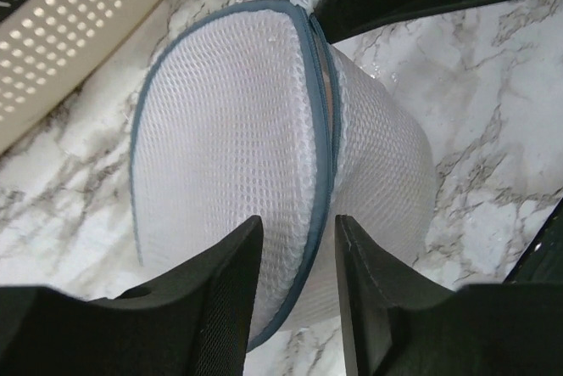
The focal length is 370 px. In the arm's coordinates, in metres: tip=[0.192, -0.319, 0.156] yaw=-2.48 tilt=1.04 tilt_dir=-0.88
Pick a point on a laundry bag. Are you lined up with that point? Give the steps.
Laundry bag: pixel (274, 136)
Spot straight below the gripper: (298, 222)
Error right in the image ≈ -0.008 m
Error up in the image ≈ 0.033 m
Image right, in the arm's axes = (cos(yaw), sin(yaw)) = (cos(-2.48), sin(-2.48)) = (-0.789, -0.614)
Image up, in the arm's axes = (-sin(yaw), cos(yaw)) = (0.614, -0.789)
Move = error right · image right + error up · image up = -0.008 · (-0.789, -0.614) + 0.033 · (0.614, -0.789) = (0.027, -0.021) m
Goal = tip + move = (0.192, -0.319) + (0.027, -0.021) = (0.219, -0.340) m
Length of the move = √(0.027² + (-0.021)²) = 0.034 m
Lined up (within 0.02 m)? 0.034 ≥ 0.02, so no
